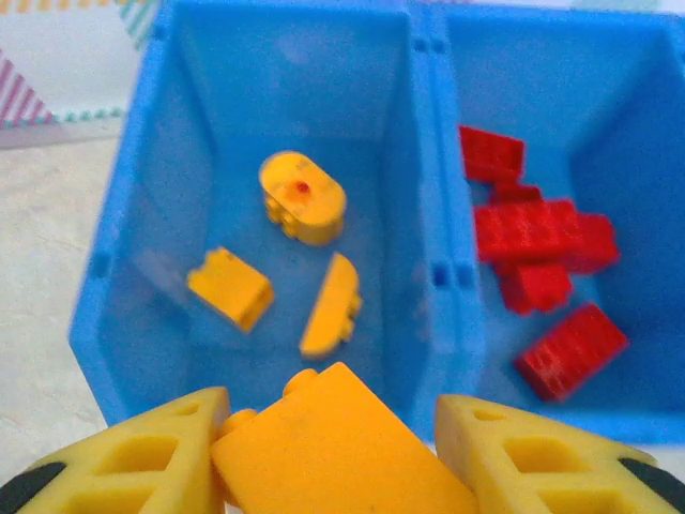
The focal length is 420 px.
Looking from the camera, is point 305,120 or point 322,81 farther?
point 305,120

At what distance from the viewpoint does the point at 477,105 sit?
291mm

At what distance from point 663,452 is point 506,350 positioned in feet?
0.36

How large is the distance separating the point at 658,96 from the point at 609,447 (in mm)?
265

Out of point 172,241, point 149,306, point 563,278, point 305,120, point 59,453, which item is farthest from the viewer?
point 305,120

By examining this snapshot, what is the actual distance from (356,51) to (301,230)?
0.12m

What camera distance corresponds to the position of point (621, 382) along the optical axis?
26.6cm

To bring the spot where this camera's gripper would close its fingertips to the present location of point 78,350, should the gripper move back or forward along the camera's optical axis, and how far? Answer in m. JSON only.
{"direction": "forward", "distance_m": 0.067}

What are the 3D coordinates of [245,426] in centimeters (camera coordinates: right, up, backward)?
(-1.7, -3.1, -7.6)

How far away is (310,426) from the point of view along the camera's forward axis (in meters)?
0.08

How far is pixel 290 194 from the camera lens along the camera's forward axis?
0.28 meters

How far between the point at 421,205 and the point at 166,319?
146mm

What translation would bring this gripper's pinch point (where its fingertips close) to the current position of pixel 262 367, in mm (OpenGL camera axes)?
(-47, -34, -172)

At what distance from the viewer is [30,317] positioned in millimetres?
273

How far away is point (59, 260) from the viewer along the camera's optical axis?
29.1cm

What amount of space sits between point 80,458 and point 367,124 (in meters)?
0.28

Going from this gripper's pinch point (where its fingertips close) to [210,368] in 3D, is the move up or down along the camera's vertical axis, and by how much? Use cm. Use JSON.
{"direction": "down", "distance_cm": 3.4}

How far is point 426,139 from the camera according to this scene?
0.20 m

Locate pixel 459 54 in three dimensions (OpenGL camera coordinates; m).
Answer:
(0.075, 0.125, -0.255)

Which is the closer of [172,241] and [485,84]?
[172,241]

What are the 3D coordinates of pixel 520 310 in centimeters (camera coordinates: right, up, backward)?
(12.1, -3.4, -27.4)

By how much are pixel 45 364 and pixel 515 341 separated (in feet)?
0.99

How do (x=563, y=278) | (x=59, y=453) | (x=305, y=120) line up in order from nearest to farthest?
(x=59, y=453) → (x=563, y=278) → (x=305, y=120)

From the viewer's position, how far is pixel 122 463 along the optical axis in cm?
6.9

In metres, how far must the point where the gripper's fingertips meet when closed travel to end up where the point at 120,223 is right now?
0.14

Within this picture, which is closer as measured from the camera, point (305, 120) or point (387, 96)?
point (387, 96)

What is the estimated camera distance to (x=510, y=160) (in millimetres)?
308
